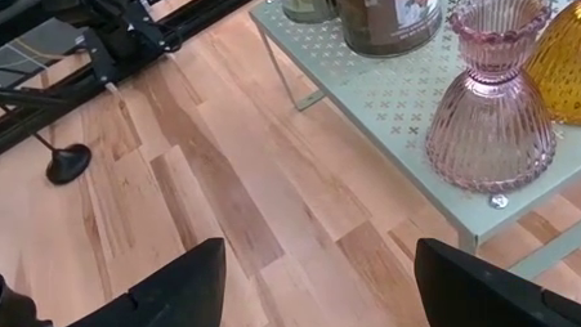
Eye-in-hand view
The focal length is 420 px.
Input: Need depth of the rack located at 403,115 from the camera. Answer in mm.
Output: Approximately 276 mm
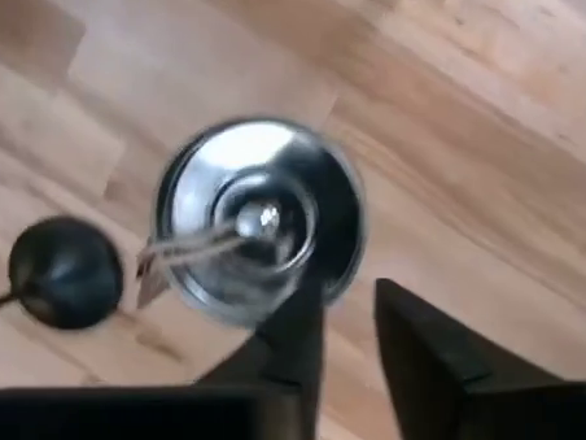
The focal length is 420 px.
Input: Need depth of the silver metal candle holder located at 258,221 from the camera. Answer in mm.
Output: Approximately 156 mm
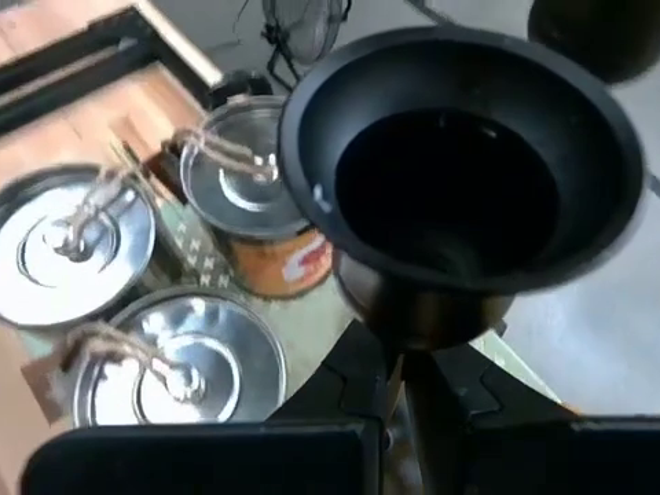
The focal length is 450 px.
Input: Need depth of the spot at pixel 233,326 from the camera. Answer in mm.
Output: Approximately 178 mm
